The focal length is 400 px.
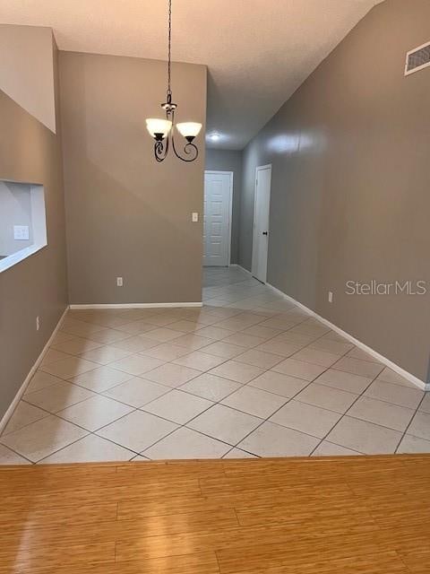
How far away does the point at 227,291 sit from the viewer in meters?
6.58

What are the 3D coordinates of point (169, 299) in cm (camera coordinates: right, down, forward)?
(-60, 16, 535)

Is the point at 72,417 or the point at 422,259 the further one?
the point at 422,259

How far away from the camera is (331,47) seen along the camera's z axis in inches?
173

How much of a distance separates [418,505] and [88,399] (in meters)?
2.07

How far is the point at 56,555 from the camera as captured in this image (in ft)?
4.92

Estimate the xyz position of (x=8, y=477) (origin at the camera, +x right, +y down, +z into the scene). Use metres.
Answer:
(-1.00, 0.92, 1.94)

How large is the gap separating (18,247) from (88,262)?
1351 millimetres

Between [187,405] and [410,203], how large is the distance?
2.34 m

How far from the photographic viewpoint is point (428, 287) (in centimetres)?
303

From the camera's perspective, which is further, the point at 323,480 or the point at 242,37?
the point at 242,37

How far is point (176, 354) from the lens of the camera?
3.68m

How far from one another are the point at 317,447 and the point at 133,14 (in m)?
3.97

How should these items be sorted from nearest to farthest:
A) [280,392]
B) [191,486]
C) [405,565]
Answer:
[405,565] < [191,486] < [280,392]

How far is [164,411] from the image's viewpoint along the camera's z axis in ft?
8.73

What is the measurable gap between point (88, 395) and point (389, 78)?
3.59 meters

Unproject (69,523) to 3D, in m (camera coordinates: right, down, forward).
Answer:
(-0.60, 0.98, 1.66)

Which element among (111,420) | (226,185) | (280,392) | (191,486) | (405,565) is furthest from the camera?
(226,185)

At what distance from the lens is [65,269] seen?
4883mm

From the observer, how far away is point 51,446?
224cm

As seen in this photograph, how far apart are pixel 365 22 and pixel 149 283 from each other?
366cm

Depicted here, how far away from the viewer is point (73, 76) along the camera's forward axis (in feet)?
15.1

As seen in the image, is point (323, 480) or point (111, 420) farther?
point (111, 420)
